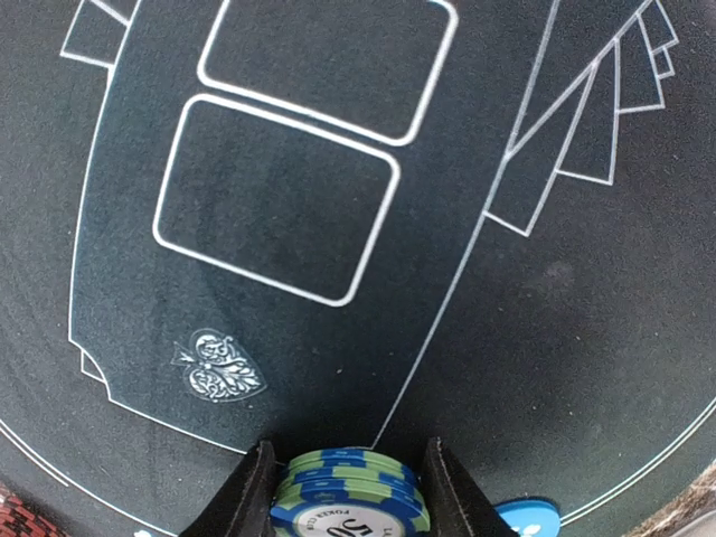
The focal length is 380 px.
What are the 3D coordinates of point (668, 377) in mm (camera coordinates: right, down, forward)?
(105, 35, 91)

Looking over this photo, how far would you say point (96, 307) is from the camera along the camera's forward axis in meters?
0.081

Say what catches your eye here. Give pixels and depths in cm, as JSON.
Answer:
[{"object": "blue marker disc", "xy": [526, 520], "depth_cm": 10.2}]

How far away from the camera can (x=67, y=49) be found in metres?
0.063

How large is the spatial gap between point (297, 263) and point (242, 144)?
0.087ft

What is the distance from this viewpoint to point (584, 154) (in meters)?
0.073

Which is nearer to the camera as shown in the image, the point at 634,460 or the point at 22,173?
the point at 22,173

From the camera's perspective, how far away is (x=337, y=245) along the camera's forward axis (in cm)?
7.8

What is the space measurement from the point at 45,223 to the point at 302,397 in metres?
0.078

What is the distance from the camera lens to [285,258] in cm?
7.8

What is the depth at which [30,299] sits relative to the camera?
0.080 m

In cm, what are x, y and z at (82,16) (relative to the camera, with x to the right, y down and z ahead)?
(-6.2, -5.9, 6.1)

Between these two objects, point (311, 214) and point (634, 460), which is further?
point (634, 460)

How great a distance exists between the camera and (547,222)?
0.077m

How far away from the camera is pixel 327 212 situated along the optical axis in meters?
0.076

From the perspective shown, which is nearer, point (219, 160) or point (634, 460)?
point (219, 160)

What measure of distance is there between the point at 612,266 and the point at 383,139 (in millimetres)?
65
